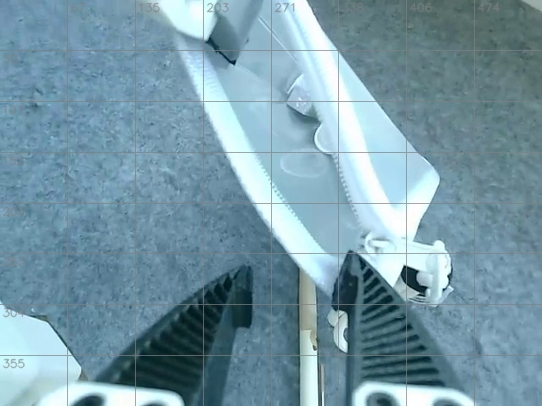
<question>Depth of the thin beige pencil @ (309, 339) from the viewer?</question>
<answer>roughly 0.214 m</answer>
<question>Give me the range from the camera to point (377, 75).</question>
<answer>roughly 0.281 m</answer>
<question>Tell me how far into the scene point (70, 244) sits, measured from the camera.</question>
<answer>roughly 0.235 m</answer>
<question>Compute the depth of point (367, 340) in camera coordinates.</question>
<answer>roughly 0.091 m</answer>
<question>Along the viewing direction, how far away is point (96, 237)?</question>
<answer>roughly 0.237 m</answer>
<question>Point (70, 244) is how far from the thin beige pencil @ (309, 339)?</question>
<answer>roughly 0.155 m</answer>
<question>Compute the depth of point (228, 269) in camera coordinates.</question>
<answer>roughly 0.230 m</answer>
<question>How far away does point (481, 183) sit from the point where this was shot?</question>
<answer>roughly 0.251 m</answer>
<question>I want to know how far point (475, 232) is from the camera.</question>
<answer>roughly 0.239 m</answer>
